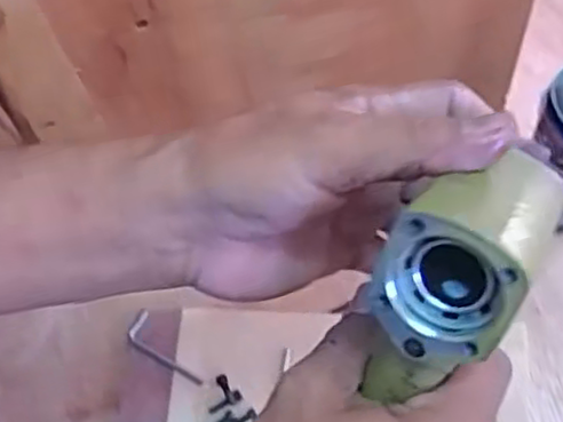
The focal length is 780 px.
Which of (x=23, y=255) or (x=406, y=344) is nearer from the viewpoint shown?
(x=406, y=344)

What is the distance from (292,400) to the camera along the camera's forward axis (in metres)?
0.276

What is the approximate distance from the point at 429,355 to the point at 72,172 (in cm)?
14.2

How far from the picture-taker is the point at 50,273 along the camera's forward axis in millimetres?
302

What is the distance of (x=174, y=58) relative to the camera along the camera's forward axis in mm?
441

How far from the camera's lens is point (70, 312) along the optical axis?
0.605 m

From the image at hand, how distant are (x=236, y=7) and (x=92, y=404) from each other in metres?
0.309

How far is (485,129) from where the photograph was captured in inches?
9.97

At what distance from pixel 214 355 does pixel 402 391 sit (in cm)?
30.9

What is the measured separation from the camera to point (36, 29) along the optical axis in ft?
1.302

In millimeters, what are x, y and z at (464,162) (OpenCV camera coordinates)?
(60, -16, 256)

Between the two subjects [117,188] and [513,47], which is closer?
[117,188]

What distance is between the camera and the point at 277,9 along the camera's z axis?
0.431 meters

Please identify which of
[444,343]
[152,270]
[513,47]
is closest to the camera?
[444,343]

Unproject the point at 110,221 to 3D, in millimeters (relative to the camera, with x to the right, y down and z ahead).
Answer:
(-61, 4, 287)

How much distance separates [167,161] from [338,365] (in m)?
0.096

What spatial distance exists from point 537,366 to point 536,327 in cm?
2.8

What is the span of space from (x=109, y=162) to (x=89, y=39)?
0.488 ft

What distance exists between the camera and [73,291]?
1.020 feet

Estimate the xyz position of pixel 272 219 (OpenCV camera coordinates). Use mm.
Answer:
(-3, 3, 274)

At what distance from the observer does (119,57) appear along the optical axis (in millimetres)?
430

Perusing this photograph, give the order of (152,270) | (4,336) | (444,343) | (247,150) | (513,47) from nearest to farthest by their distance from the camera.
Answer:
(444,343)
(247,150)
(152,270)
(513,47)
(4,336)

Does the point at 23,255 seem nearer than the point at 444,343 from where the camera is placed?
No
